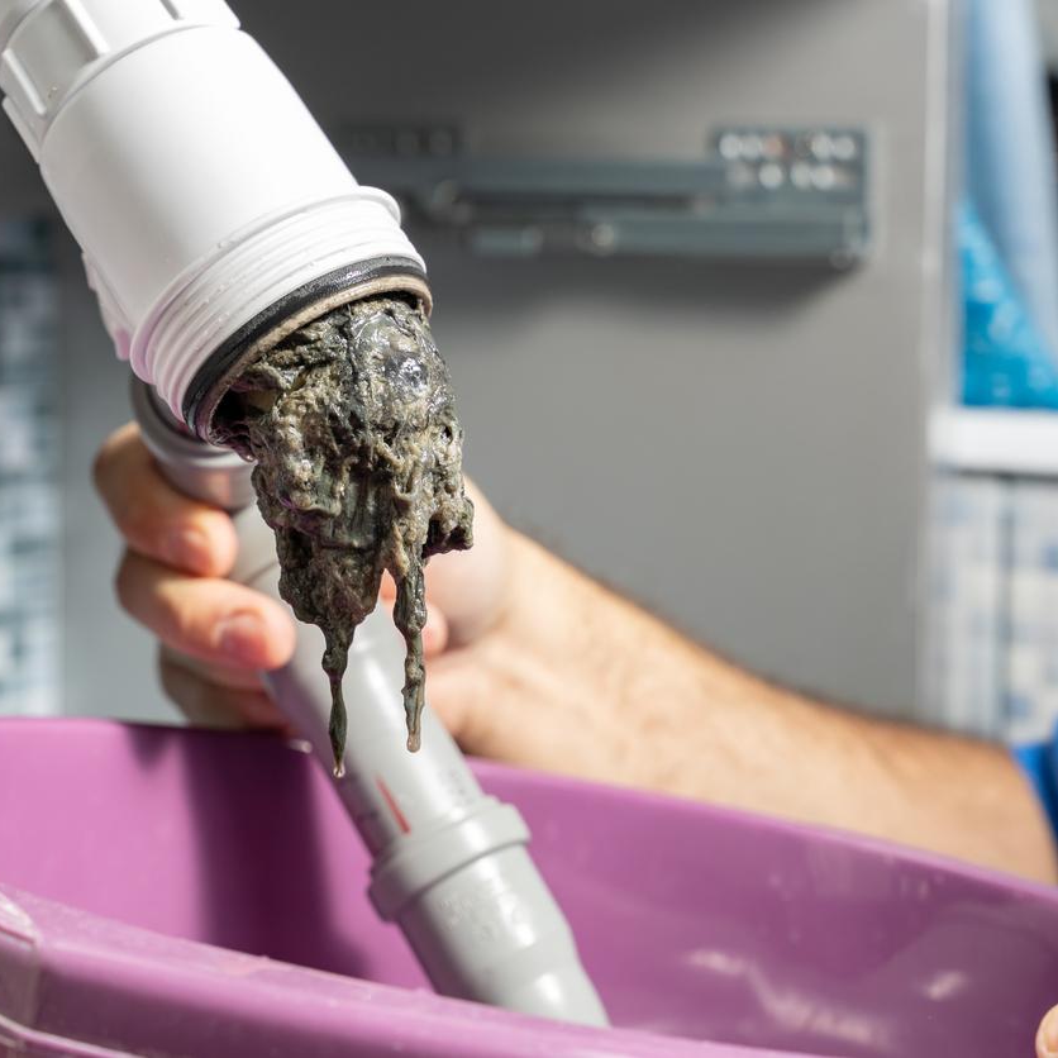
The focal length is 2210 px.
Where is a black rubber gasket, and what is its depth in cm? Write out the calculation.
Pixel: (282, 314)
Edges: (181, 403), (406, 257)
Size in the image = √((406 − 181)² + (403 − 257)²) = 268 px
Real size ≈ 5.4 cm
Depth = focal length × real size / size in the image = 2210 × 5.4 / 268 = 44.5 cm
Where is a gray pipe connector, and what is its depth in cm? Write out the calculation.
Pixel: (401, 789)
Edges: (136, 380), (554, 1018)
Size in the image = √((554 − 136)² + (1018 − 380)²) = 763 px
Real size ≈ 18.7 cm
Depth = focal length × real size / size in the image = 2210 × 18.7 / 763 = 54.2 cm
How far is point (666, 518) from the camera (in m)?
0.863
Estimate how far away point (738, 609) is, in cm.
85.7
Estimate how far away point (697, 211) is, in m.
0.837
